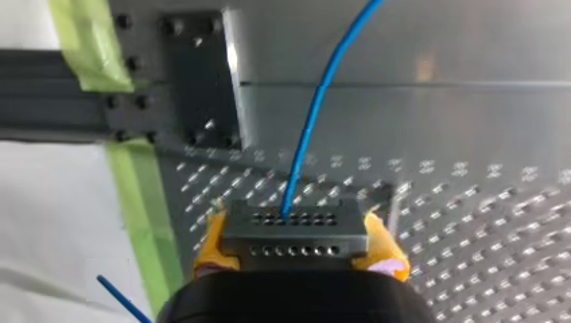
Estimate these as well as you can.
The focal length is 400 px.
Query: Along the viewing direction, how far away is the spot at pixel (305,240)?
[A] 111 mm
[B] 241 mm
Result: A
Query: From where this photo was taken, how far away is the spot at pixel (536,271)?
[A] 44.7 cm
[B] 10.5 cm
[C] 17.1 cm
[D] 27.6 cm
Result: D
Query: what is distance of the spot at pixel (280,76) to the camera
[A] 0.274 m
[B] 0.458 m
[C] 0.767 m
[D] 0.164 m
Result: A
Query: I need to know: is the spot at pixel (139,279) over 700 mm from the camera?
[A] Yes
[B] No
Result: B
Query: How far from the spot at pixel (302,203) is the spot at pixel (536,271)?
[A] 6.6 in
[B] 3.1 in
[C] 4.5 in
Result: A
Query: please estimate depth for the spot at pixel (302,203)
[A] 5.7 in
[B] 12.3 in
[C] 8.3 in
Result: B
